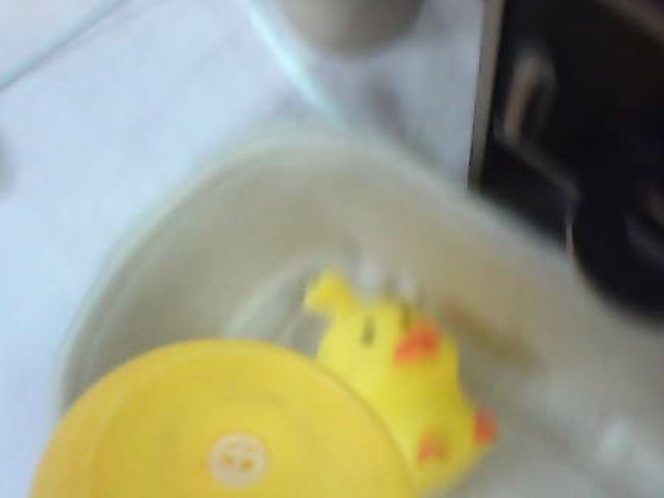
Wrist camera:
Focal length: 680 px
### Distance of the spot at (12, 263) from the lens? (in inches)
It's roughly 9.3 inches from the lens.

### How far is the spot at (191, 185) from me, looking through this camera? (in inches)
About 7.1 inches.

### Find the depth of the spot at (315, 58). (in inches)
The spot at (315, 58) sits about 9.7 inches away.

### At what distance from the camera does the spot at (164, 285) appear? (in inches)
Approximately 7.2 inches.

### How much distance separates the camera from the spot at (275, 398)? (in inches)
The camera is 3.5 inches from the spot at (275, 398).

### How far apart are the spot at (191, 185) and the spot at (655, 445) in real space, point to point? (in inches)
They're about 5.4 inches apart.

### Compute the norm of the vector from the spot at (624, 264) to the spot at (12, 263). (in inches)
That's roughly 7.8 inches.

